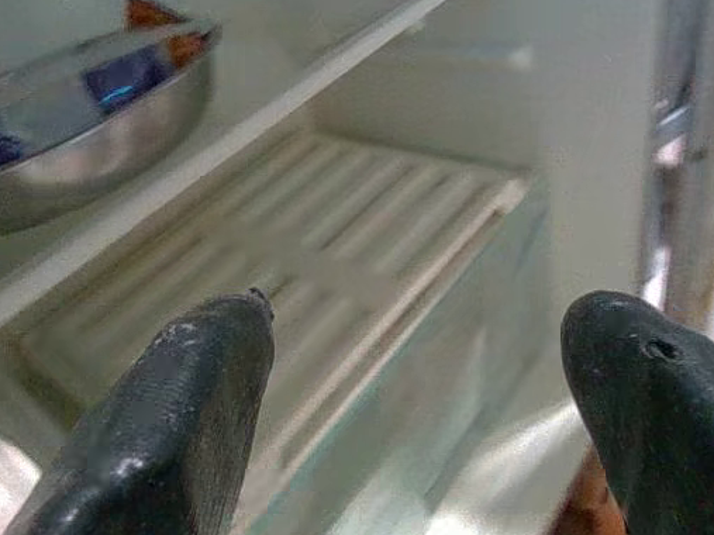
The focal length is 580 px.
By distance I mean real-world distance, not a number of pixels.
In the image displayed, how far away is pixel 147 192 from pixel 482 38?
0.303 meters

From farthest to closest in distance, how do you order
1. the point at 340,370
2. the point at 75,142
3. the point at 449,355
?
1. the point at 449,355
2. the point at 340,370
3. the point at 75,142

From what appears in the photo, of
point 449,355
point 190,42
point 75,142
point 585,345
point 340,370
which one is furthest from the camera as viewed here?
point 449,355

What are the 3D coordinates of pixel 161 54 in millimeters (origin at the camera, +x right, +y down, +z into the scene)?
(-85, -93, 255)

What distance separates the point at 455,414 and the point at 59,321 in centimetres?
33.2

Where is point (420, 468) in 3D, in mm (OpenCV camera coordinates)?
(54, 170, 472)

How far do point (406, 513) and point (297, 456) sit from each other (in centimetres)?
18.8

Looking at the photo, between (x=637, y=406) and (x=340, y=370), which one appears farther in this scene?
(x=340, y=370)

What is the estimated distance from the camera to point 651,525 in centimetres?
7.1

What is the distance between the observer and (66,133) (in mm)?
233

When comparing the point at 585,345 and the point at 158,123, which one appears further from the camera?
the point at 158,123

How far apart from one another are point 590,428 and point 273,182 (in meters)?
0.464

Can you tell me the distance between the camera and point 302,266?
1.396 ft

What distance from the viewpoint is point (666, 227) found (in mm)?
442

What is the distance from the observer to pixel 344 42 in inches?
11.85

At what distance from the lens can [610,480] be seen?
0.271 feet

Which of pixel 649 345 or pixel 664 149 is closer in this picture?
pixel 649 345

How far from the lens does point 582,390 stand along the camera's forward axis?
93 mm

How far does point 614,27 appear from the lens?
37.1cm

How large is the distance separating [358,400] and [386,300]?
0.225ft

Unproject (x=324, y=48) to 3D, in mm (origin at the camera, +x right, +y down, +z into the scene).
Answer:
(-17, -114, 302)

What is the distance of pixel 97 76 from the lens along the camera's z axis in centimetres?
25.1

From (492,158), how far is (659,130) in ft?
0.462
